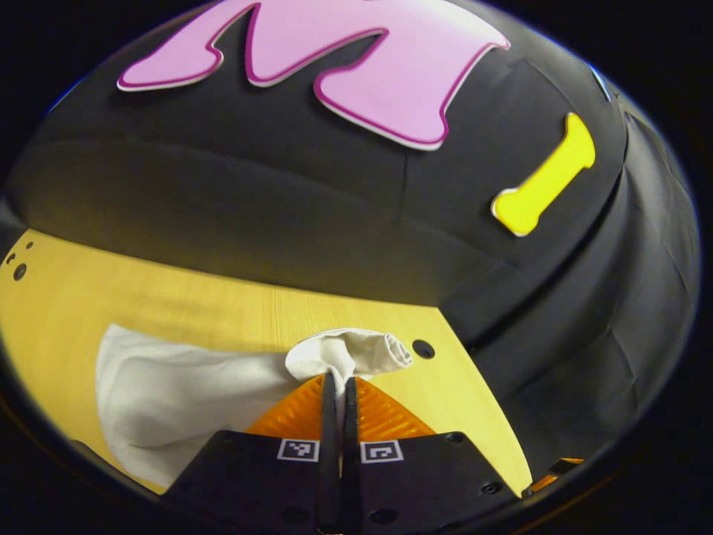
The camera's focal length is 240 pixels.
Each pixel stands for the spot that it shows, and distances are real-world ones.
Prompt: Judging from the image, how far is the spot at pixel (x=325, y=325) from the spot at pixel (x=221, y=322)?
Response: Around 15.7 cm

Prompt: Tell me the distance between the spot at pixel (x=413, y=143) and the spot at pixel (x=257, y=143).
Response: Around 14.6 cm

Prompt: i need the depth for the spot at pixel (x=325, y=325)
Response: Around 35.6 cm

